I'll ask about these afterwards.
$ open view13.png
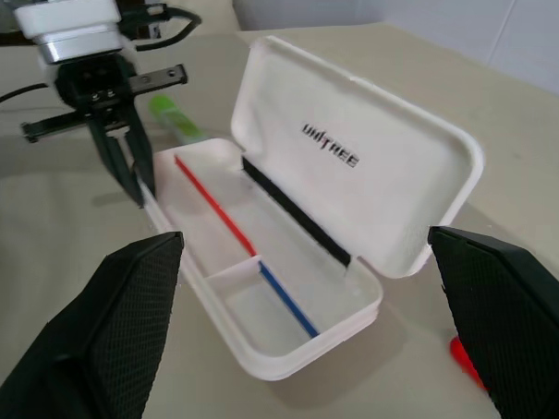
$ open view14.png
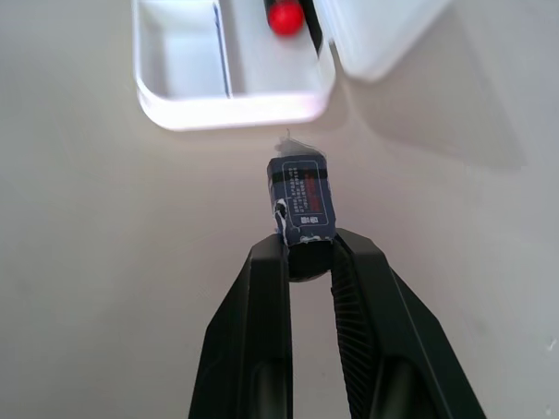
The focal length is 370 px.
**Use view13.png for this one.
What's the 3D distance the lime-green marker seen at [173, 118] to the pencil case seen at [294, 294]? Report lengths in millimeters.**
240 millimetres.

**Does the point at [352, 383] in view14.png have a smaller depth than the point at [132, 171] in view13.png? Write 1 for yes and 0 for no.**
1

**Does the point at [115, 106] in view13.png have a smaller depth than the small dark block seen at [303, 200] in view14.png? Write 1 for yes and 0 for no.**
0

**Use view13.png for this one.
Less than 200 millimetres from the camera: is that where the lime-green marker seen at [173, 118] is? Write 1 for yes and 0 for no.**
0

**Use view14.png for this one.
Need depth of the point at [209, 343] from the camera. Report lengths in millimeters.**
65 millimetres.

